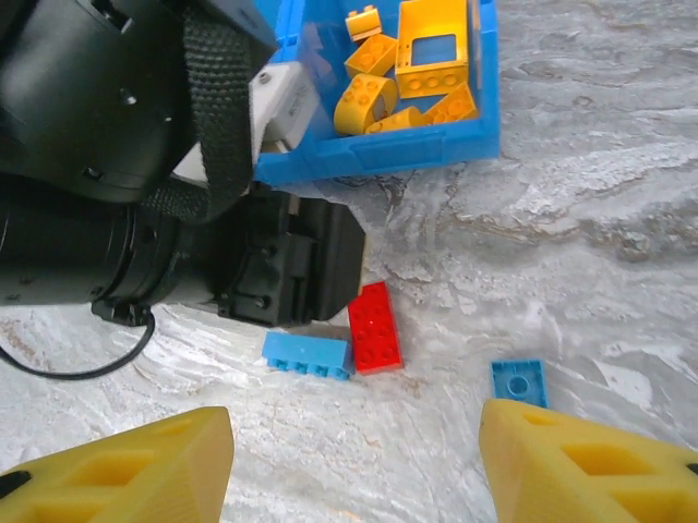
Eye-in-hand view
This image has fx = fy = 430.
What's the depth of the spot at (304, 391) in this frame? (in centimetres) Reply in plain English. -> Around 32.3 cm.
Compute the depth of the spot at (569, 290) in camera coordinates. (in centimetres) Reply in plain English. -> 30.0 cm.
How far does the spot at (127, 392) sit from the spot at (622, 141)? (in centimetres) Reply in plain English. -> The distance is about 46.0 cm.
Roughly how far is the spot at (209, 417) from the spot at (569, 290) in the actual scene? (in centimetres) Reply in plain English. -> It's about 28.4 cm.
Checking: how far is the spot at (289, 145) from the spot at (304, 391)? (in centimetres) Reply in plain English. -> Straight line: 19.1 cm.
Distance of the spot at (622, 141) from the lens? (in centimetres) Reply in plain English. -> Close to 33.5 cm.
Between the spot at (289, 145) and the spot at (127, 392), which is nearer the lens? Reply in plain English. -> That's the spot at (289, 145).
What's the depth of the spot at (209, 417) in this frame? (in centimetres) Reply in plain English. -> Somewhere near 8.3 cm.
